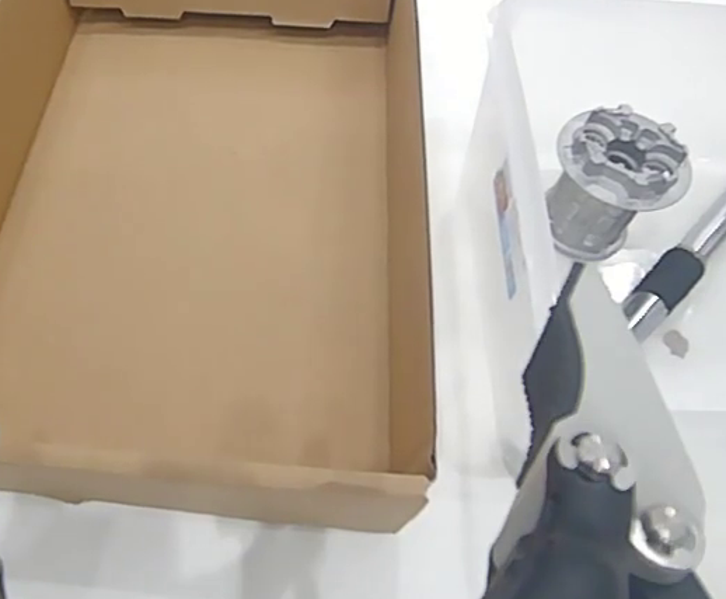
Give me the depth of the spot at (690, 306). (Unit: centimetres) Roughly is fine. Answer in JSON. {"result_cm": 36}
Give me the depth of the spot at (46, 265). (Unit: centimetres) Roughly is fine. Answer in JSON. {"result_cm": 32}
Give me the depth of the spot at (93, 251). (Unit: centimetres) Roughly is fine. Answer in JSON. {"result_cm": 32}
Give me the depth of the spot at (247, 258). (Unit: centimetres) Roughly is fine. Answer in JSON. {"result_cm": 34}
Give me the depth of the spot at (440, 7). (Unit: centimetres) Roughly is fine. Answer in JSON. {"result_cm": 44}
Give me the depth of the spot at (181, 70). (Unit: centimetres) Roughly is fine. Answer in JSON. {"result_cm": 39}
Where along the depth axis is the spot at (593, 167), counting from the camera? (Unit: centimetres) Roughly is fine. Answer in JSON. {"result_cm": 32}
